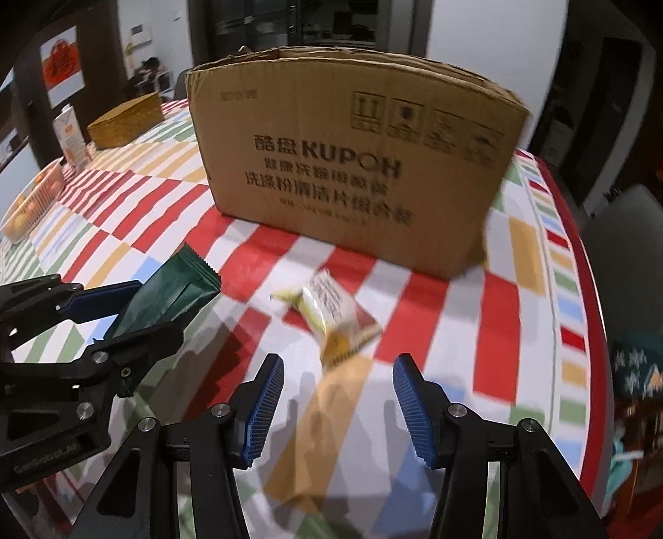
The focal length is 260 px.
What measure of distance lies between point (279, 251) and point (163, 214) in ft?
0.549

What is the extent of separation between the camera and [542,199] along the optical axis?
1.012ft

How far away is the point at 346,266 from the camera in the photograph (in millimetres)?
214

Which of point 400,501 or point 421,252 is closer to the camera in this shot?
point 400,501

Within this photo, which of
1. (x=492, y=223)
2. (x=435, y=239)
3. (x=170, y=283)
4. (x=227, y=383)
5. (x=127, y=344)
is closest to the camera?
(x=127, y=344)

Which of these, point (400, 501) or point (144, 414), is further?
point (144, 414)

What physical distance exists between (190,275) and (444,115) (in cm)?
15.9

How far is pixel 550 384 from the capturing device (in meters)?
0.144

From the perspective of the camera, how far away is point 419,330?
0.179 m

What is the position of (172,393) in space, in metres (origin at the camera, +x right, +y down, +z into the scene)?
(-0.112, 0.084, 0.146)

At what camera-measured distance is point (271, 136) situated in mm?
160

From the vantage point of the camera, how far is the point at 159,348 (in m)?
0.105

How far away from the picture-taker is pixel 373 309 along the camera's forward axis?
0.623 feet

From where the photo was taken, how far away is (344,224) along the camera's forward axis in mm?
200

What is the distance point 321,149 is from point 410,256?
0.103m

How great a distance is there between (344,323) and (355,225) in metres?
0.077

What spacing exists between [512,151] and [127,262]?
0.336 m

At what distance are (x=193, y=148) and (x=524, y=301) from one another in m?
0.510

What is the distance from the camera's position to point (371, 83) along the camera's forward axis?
0.111 meters

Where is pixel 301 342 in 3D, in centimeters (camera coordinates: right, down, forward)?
(-2.1, 5.0, 17.4)

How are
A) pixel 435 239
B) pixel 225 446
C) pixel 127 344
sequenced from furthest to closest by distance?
1. pixel 435 239
2. pixel 127 344
3. pixel 225 446

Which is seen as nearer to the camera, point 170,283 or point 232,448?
point 232,448

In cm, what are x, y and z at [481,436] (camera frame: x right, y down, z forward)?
(4.5, 4.9, 5.7)
